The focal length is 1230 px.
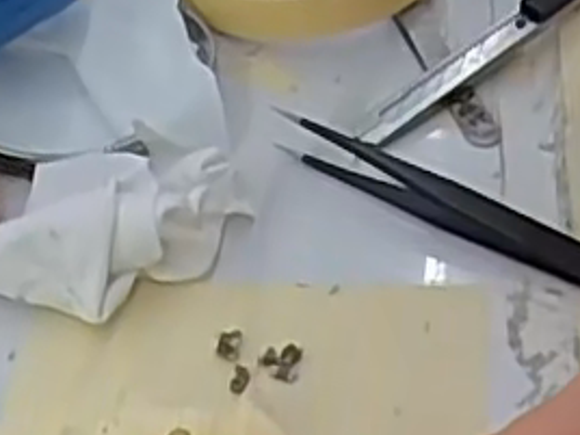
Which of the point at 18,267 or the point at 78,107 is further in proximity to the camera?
the point at 78,107

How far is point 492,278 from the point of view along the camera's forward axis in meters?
0.31

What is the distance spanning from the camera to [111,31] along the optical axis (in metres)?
0.38

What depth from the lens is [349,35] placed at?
1.225 ft

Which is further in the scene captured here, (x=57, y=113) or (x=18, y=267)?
(x=57, y=113)

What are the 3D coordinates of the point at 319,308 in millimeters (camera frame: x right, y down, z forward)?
(7, 22, 303)

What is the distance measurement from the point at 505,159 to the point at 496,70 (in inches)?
1.27

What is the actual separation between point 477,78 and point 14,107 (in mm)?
136

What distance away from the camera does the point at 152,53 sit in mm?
371

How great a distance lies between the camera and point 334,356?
293 mm

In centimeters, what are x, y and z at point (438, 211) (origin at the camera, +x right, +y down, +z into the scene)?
(3.9, -0.2, 31.9)

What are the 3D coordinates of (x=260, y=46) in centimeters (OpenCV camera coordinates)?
(-0.9, -5.3, 37.9)

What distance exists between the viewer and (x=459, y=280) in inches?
12.19

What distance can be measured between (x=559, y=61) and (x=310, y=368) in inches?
5.09

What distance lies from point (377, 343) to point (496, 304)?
3.2 cm

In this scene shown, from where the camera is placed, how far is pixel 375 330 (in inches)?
11.66

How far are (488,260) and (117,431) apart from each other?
112 mm

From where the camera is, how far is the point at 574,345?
0.29m

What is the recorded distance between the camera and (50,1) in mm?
349

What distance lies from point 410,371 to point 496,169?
0.236 feet
